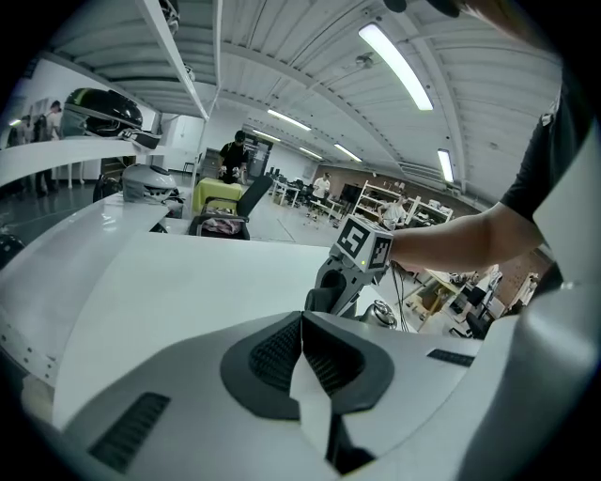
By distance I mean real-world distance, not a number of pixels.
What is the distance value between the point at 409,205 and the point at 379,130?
2243 millimetres

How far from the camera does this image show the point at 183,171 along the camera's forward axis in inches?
142.76

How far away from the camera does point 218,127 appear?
11.562ft

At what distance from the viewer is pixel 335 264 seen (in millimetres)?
281

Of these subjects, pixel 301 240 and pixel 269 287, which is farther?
pixel 301 240

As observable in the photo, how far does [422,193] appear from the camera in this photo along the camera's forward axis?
10.626 feet

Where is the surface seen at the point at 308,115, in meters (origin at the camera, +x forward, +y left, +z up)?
(3.069, -0.263, 3.385)

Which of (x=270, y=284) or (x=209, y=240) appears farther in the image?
(x=209, y=240)

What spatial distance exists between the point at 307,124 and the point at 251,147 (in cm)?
230.0

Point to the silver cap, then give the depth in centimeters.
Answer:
(381,313), 18.6 centimeters

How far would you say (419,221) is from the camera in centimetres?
314.3

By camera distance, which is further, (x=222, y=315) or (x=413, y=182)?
(x=413, y=182)

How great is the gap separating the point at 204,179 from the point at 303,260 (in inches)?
86.49

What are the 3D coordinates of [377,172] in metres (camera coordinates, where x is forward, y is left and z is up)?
(4.272, -2.708, 2.378)

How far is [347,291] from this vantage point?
24.3 centimetres

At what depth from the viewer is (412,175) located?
3.25 m

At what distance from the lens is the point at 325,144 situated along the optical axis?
4579 millimetres

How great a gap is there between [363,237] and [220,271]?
1.128 ft
